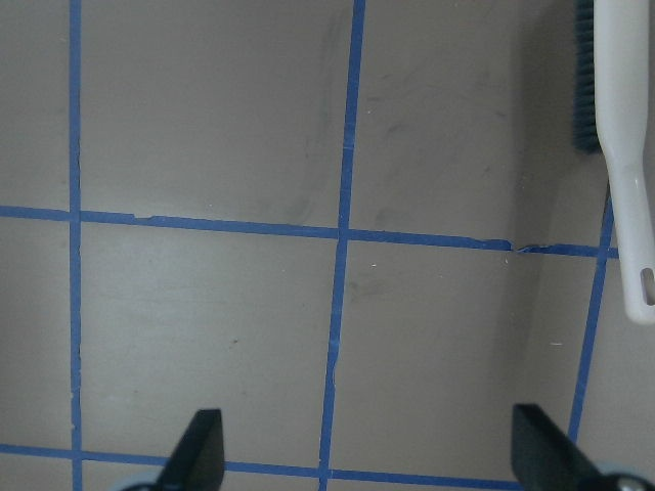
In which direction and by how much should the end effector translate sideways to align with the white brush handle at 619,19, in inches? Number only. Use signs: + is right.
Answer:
8.0
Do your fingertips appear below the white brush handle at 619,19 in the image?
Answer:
yes
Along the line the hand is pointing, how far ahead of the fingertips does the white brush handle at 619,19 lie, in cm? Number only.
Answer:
20.9
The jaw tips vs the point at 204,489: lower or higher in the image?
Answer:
higher
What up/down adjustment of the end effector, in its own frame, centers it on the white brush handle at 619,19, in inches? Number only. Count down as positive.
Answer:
-8.2
